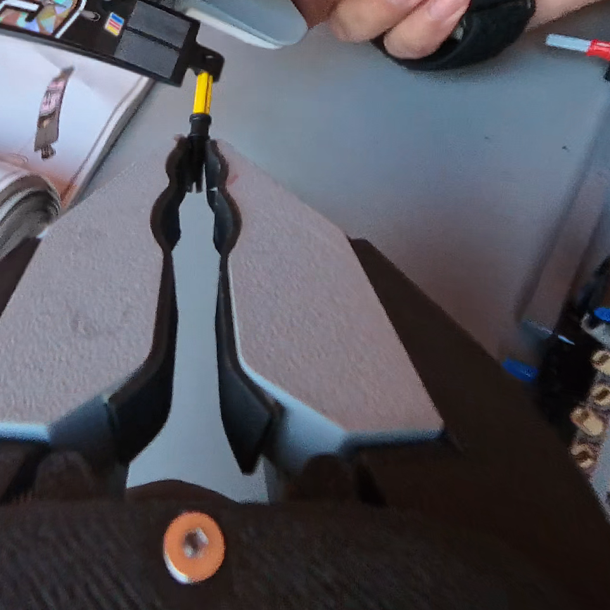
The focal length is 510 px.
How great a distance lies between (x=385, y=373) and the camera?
0.079 m

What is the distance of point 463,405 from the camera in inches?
3.05

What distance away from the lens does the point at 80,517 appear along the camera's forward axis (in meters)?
0.054

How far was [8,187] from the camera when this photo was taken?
0.598 feet

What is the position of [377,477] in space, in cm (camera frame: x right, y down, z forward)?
(0.7, 1.8, 6.8)

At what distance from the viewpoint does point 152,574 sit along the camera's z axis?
0.053 metres

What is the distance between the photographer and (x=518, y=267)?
7.70 inches

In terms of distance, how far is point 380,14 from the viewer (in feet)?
0.612

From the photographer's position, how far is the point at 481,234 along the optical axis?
0.662 feet

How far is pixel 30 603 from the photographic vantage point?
4.9 cm
